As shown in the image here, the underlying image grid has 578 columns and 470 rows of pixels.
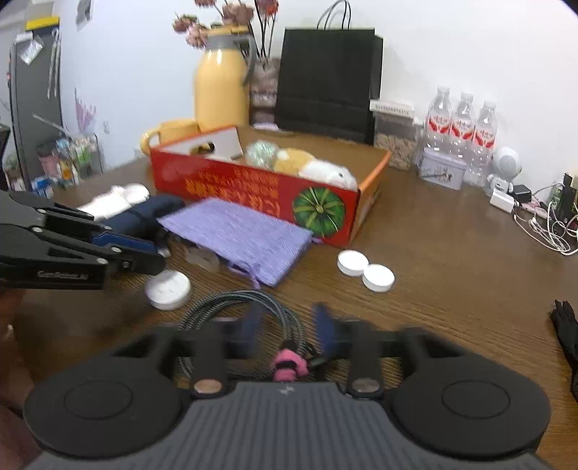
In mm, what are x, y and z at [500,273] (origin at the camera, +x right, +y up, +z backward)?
(272, -41, -266)

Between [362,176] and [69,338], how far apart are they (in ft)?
1.577

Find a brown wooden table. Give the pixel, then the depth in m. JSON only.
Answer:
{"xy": [451, 260], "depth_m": 0.285}

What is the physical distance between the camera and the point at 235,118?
1.954 feet

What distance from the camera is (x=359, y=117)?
1.863ft

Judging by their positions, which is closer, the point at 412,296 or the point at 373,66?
the point at 412,296

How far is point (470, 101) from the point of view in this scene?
476 mm

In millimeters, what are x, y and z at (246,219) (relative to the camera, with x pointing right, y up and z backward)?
(-47, 25, -296)

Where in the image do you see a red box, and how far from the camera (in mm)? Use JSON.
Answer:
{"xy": [252, 188], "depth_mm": 306}

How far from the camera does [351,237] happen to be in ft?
0.964

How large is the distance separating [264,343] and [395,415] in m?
0.135

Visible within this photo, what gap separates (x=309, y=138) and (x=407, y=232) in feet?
0.845

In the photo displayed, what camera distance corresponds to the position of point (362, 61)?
0.494 meters

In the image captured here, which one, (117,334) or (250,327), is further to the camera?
(117,334)

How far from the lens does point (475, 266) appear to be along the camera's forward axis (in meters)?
0.277

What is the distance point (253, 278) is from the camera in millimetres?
229

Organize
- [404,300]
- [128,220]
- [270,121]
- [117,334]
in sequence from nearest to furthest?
1. [117,334]
2. [404,300]
3. [128,220]
4. [270,121]

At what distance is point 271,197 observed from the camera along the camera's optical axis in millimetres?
300

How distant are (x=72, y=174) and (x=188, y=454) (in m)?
2.053
